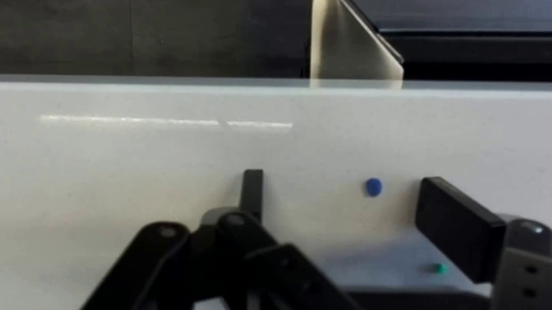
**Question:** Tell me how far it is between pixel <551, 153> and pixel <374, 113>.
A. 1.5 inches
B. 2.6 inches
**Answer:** B

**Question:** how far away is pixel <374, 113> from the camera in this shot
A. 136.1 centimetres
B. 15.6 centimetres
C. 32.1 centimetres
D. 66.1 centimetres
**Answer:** B

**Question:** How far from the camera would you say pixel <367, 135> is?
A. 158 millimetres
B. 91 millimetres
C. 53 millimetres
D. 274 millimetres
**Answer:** A

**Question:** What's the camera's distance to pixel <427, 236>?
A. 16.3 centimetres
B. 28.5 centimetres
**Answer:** A

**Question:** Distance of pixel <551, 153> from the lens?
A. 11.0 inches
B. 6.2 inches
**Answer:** B

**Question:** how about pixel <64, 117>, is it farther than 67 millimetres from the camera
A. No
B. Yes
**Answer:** B

